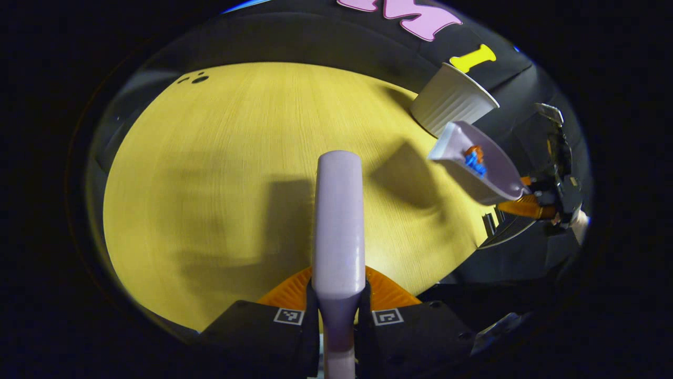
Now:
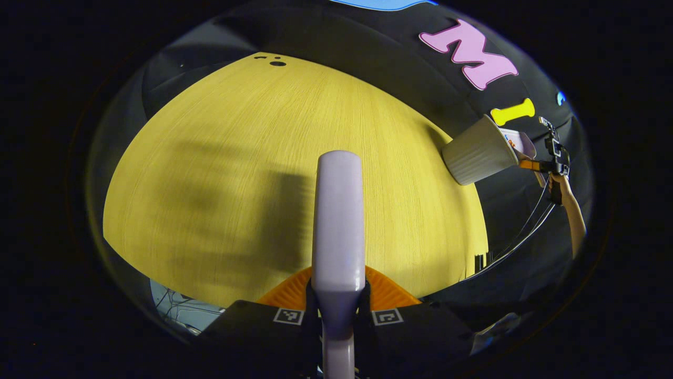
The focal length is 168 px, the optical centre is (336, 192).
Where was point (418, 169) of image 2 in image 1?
[384, 139]
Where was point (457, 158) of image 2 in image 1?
[429, 113]
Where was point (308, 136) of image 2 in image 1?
[232, 148]
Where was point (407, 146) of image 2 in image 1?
[363, 116]
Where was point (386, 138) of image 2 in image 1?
[333, 115]
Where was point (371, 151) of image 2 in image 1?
[315, 137]
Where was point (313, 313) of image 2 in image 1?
on the gripper
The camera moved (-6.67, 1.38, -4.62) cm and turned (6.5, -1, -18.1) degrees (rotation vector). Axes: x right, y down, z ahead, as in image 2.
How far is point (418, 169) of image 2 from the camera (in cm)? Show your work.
In image 1: (384, 139)
Lens distortion: too large to triangulate
Depth ≈ 35.3 cm
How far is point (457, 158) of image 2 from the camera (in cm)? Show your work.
In image 1: (429, 113)
Lens distortion: too large to triangulate
Depth ≈ 41.8 cm
